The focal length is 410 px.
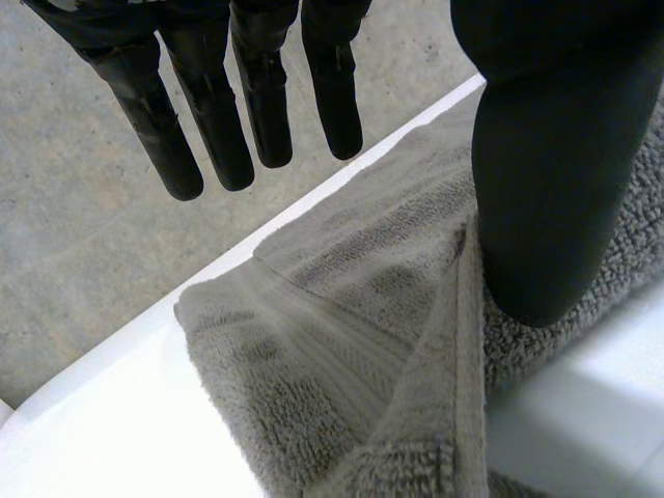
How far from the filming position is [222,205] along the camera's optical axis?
1.889 ft

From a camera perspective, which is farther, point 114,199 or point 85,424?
point 114,199

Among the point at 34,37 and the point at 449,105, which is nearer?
the point at 34,37

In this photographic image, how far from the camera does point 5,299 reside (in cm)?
50.5

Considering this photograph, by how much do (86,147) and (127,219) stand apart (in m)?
0.100

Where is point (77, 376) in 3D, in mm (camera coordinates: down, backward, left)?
(145, -474, 300)

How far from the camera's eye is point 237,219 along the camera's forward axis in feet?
1.922

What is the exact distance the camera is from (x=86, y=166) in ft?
1.679

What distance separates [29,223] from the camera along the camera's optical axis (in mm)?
501

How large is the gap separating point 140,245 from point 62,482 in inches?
13.07

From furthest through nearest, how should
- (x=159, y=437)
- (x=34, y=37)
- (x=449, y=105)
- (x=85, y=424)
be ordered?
(x=449, y=105) → (x=34, y=37) → (x=85, y=424) → (x=159, y=437)

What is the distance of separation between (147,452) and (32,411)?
32.1 centimetres

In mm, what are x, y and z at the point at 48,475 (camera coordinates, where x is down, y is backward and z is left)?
(161, -292, 205)

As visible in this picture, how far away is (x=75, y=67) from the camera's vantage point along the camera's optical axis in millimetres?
492

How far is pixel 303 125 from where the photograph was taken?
1.961 feet

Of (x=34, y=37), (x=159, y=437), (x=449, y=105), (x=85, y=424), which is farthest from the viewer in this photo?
(x=449, y=105)

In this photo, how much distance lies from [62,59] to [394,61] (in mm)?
450

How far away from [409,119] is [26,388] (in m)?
0.664

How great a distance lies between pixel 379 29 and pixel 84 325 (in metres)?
0.597

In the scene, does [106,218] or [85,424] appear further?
[106,218]

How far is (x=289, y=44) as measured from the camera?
57.3 centimetres

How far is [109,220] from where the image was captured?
53.0cm

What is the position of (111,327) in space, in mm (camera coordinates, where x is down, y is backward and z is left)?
(102, -550, 301)
